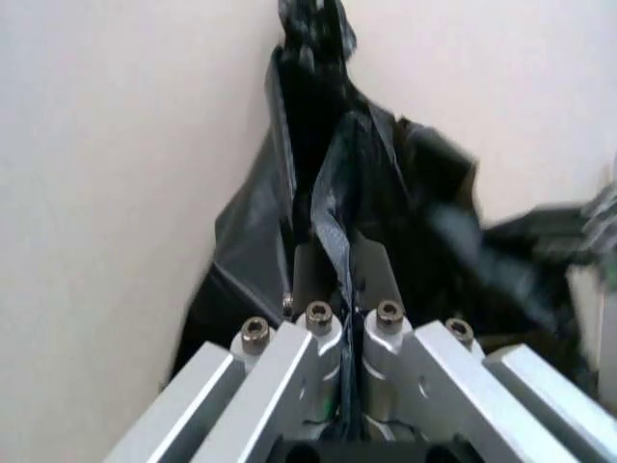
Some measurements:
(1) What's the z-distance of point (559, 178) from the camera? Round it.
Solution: around 56 centimetres
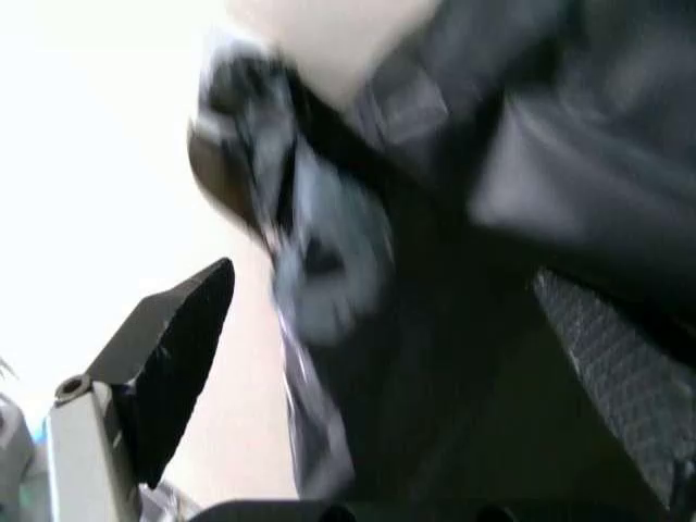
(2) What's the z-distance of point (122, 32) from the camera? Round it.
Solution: around 26 centimetres
